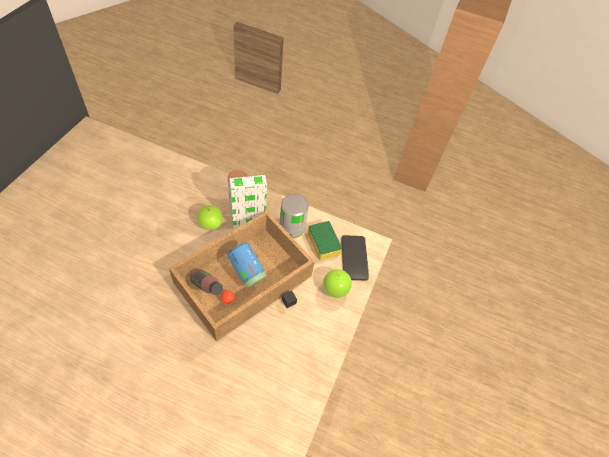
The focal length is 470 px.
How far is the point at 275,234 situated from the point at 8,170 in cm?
77.4

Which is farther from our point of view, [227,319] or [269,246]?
[269,246]

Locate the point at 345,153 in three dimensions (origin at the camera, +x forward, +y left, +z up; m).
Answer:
(2.732, -0.238, 0.439)

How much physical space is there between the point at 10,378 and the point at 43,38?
87.0cm

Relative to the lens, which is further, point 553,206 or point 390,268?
point 553,206

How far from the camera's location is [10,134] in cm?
126.8

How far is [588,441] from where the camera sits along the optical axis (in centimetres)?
190.5

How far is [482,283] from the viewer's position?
229.7cm

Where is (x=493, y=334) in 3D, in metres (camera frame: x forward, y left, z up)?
(2.143, -0.869, -0.488)

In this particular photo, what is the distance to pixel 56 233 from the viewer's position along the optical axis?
125.3cm

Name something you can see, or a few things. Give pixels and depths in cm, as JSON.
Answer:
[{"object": "ball", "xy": [227, 297], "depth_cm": 115.1}, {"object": "phone", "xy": [355, 257], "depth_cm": 128.4}, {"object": "box", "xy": [247, 198], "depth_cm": 121.8}, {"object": "bottle", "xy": [205, 282], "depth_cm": 111.6}]

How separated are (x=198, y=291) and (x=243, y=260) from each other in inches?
5.99

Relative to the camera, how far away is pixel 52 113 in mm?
1381

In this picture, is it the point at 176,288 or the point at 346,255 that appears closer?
the point at 176,288

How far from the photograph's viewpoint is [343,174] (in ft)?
8.651

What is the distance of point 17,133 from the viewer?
128.8 centimetres

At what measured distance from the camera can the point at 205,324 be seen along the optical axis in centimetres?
113.0

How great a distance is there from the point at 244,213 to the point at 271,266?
16.1 cm
